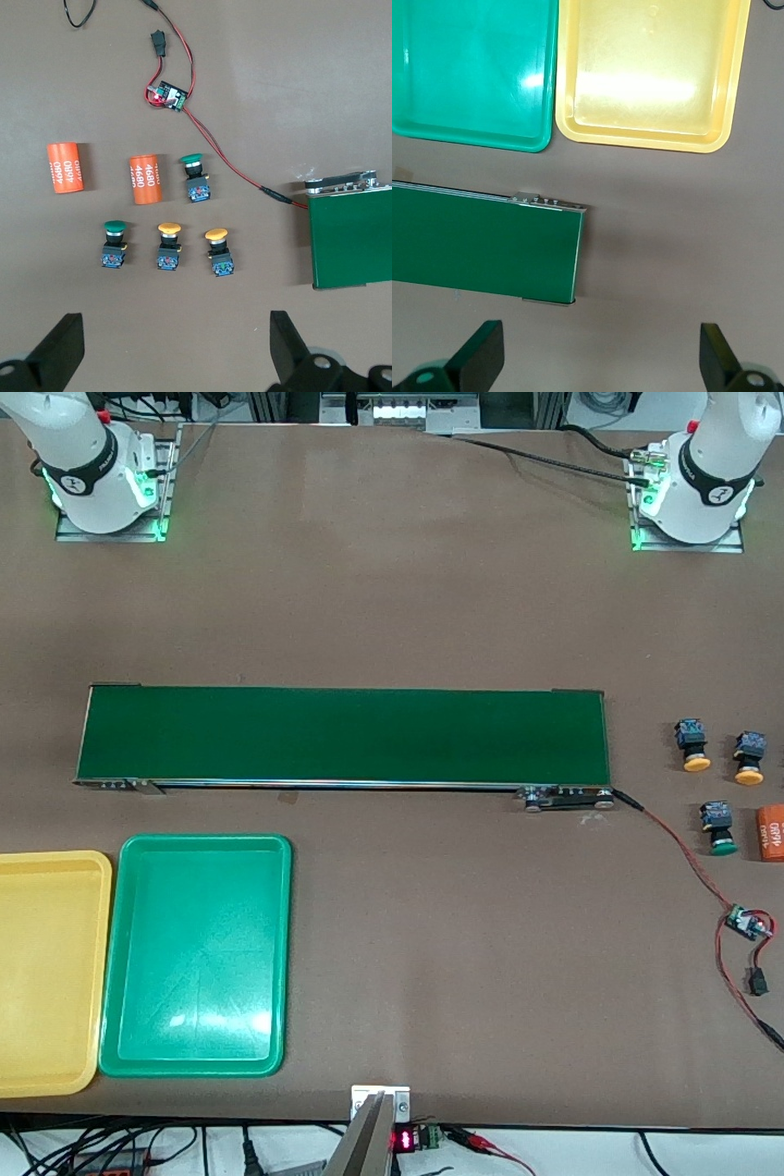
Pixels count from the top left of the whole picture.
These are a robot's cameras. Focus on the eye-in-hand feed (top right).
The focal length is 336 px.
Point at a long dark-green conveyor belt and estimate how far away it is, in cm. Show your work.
Location: (461, 242)
Endpoints: (454, 287), (467, 191)
Apparent size = √((467 - 454)² + (287 - 191)²) = 97 px
Actual size ≈ 15.2 cm
Depth = focal length · actual size / apparent size = 336 · 15.2 / 97 = 52.7 cm
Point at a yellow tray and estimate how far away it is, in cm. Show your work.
Location: (651, 70)
Endpoints: (558, 69), (738, 76)
Apparent size = √((738 - 558)² + (76 - 69)²) = 180 px
Actual size ≈ 26.3 cm
Depth = focal length · actual size / apparent size = 336 · 26.3 / 180 = 49.1 cm
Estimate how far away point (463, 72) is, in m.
0.51
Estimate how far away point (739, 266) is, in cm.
58.9
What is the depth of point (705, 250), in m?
0.58
